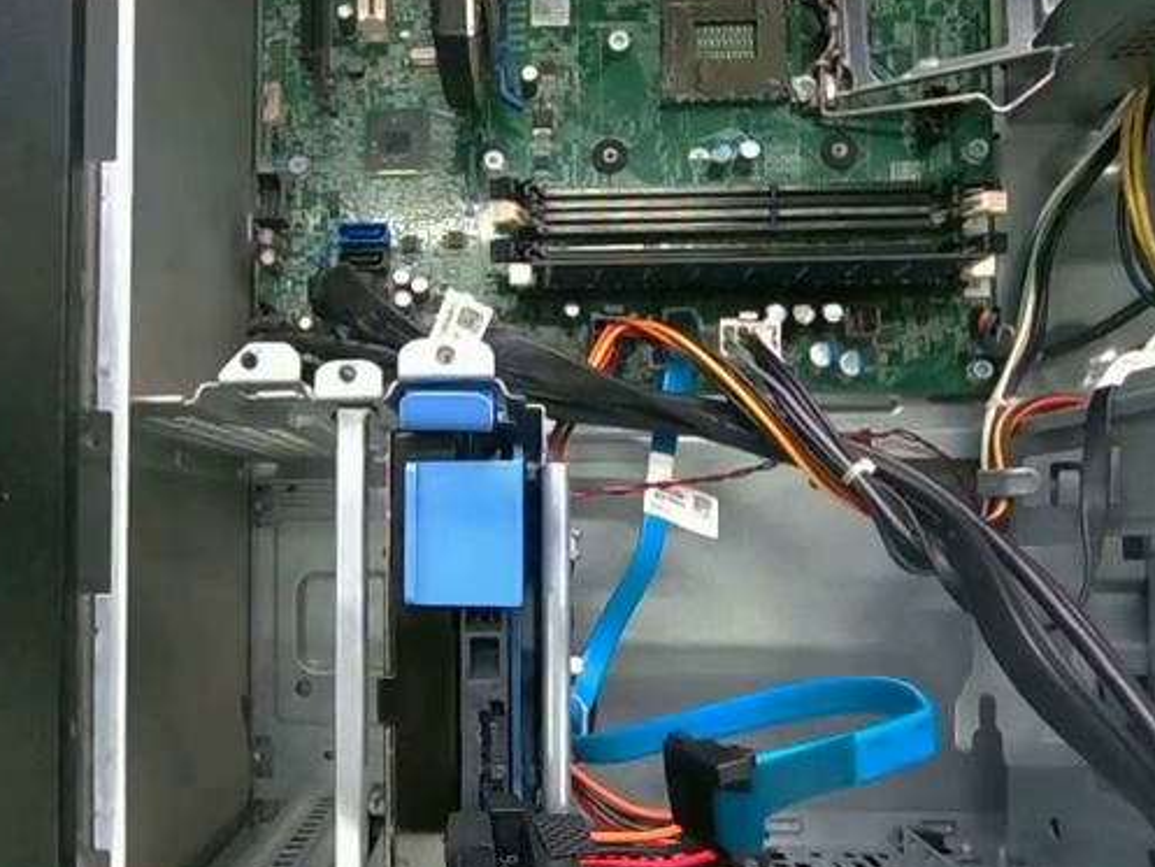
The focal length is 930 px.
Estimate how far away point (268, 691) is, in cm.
32.2
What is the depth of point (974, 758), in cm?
30.7
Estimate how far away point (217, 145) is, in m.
0.265
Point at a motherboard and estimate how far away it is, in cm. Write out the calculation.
Position in the image: (568, 129)
Opposite edges: (262, 148), (996, 169)
Size in the image = √((996 - 262)² + (169 - 148)²) = 734 px
Actual size ≈ 24.3 cm
Distance = focal length × actual size / size in the image = 930 × 24.3 / 734 = 30.8 cm
